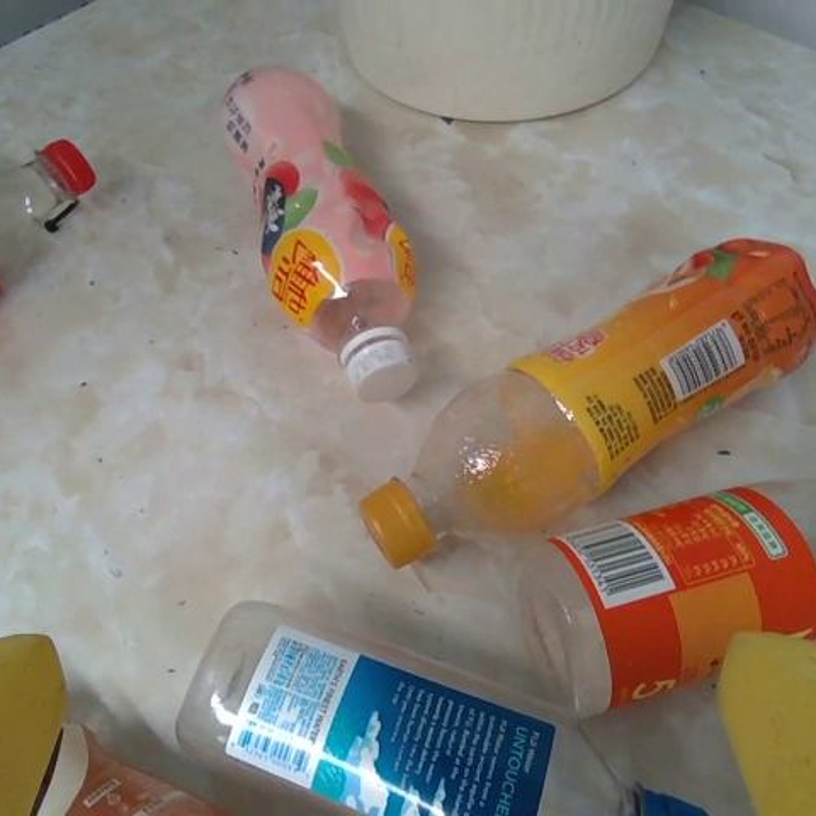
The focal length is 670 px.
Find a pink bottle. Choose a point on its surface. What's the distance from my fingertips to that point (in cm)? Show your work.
Where the fingertips would meet: pixel (392, 667), depth: about 9.3 cm
Pink bottle: pixel (337, 250), depth: about 28.8 cm
Forward = object depth - fingertip depth = 28.8 - 9.3 = 19.5 cm
Right of the fingertips: about -2.2 cm
Down from the fingertips: about -10.6 cm
Distance = sqrt(forward^2 + right^2 + down^2) = sqrt(19.5^2 + (-2.2)^2 + (-10.6)^2) = 22.3 cm
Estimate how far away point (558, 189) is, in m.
0.386
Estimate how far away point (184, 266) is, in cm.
37.7
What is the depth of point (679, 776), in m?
0.231
